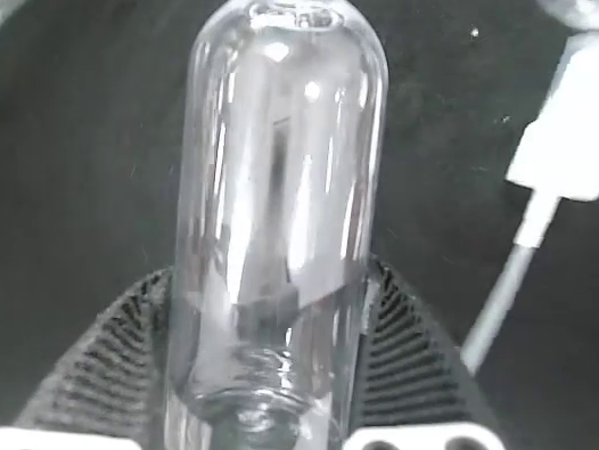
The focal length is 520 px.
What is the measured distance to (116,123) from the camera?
158 mm

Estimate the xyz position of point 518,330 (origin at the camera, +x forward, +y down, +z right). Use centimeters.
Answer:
(17.1, 3.4, 7.0)

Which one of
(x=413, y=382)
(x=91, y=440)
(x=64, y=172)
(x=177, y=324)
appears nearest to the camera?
(x=91, y=440)

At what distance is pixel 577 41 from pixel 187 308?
128 millimetres

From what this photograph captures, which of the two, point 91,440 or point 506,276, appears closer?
point 91,440

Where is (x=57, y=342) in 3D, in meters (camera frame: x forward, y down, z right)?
(0.176, 0.040, -0.083)

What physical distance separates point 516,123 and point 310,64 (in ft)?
0.228

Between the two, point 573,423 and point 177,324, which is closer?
point 177,324

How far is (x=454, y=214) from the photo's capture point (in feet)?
0.532

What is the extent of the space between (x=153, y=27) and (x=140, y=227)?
62mm

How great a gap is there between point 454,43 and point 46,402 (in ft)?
0.449

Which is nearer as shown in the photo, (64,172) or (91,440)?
(91,440)

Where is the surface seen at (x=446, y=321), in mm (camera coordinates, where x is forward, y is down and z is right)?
(172, 31, 48)

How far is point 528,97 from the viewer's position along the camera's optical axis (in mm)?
153

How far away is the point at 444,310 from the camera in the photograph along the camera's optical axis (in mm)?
171

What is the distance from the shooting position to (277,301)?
0.422ft

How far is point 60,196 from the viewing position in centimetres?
16.4

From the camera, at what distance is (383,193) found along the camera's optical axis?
162 mm

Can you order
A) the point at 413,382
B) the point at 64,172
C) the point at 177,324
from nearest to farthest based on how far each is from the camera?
1. the point at 413,382
2. the point at 177,324
3. the point at 64,172

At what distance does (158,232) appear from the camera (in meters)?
0.166

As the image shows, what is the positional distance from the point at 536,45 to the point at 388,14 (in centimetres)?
4.3

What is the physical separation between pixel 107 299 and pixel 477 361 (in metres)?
0.124

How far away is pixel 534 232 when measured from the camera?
6.40 inches
